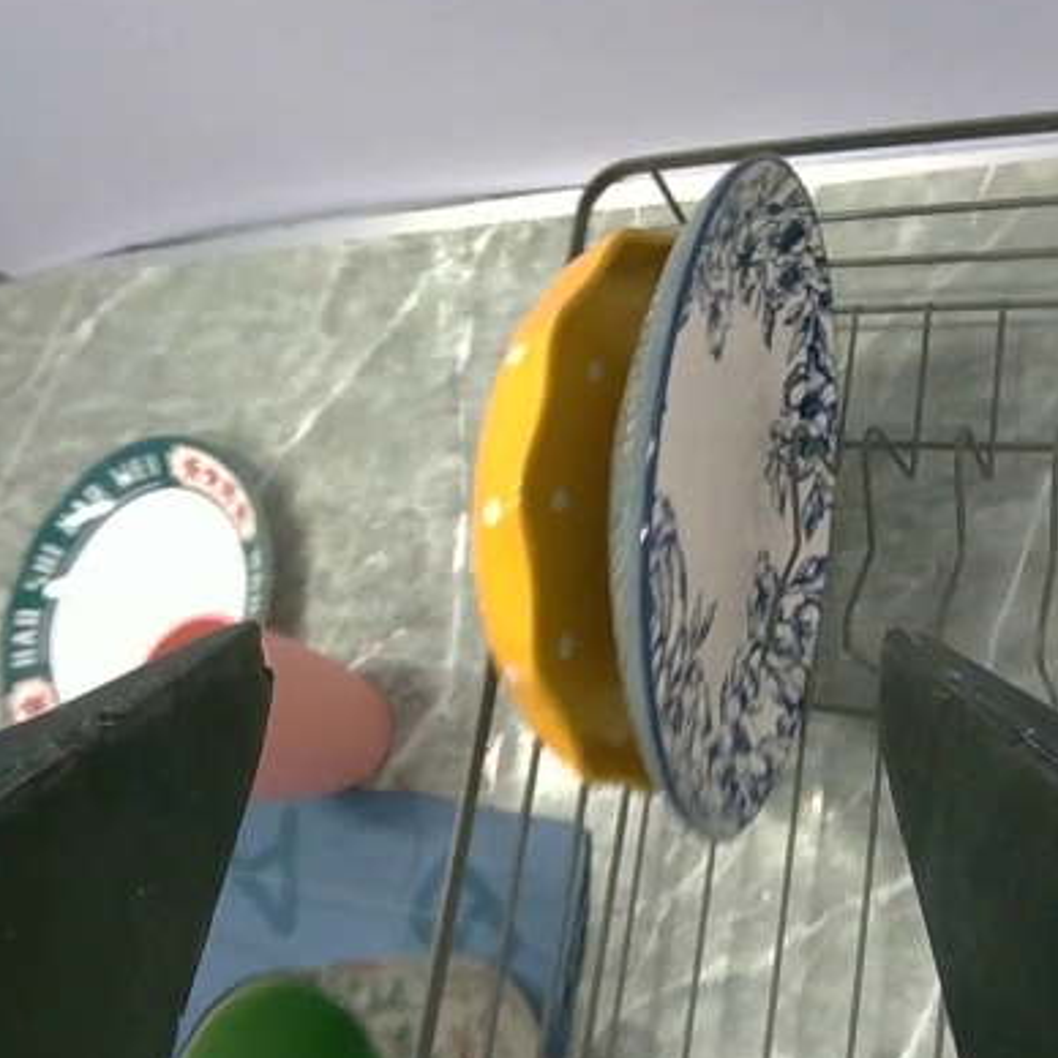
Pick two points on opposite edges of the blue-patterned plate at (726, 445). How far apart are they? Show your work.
Real span ~ 19.1 cm
Opposite edges: (691, 825), (752, 159)
Span in the image = sqrt((752 - 691)**2 + (825 - 159)**2) = 669 px
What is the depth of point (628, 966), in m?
0.443
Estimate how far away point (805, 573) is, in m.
0.439
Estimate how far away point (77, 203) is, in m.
0.677
